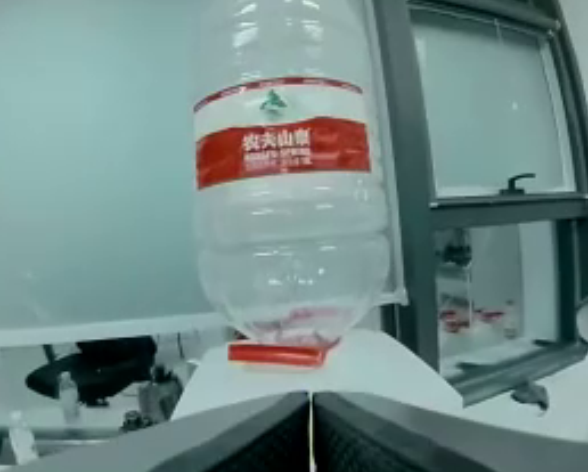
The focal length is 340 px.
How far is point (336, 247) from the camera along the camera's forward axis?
0.336m

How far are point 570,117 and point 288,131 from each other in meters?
1.488

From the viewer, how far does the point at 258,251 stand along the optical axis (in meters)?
0.331

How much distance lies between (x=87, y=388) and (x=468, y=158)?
170.3 cm

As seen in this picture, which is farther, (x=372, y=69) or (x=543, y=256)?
(x=543, y=256)

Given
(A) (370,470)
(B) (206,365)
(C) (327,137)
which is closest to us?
(A) (370,470)

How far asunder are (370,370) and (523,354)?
4.279 feet

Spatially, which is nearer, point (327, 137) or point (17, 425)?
point (327, 137)

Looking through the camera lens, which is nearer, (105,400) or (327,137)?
(327,137)

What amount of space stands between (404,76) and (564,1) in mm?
1026

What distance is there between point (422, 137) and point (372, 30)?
1.346 feet

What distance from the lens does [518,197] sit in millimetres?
1070

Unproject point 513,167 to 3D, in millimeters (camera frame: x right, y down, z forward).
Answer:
(823, -255, 1142)

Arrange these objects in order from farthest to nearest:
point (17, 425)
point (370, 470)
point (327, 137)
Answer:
point (17, 425), point (327, 137), point (370, 470)

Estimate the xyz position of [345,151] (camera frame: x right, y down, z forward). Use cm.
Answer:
(5.1, -8.4, 33.4)

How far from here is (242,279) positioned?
341 millimetres

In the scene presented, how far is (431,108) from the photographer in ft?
3.535

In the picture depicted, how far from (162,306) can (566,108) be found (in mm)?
1699

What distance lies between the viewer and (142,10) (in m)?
0.909

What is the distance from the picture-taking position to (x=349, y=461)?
8.6 cm

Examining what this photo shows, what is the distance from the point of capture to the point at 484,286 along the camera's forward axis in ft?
4.707

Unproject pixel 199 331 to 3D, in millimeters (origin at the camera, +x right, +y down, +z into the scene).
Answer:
(-289, 294, 1018)

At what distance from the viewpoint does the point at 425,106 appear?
1073 millimetres
